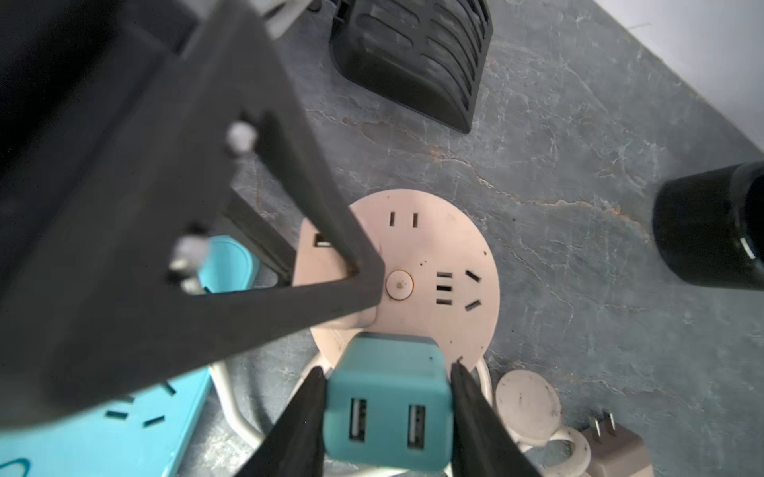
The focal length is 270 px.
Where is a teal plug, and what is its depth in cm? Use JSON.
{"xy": [388, 414], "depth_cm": 7.6}
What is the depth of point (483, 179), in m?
0.202
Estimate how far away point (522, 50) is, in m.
0.223
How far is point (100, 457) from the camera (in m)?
0.114
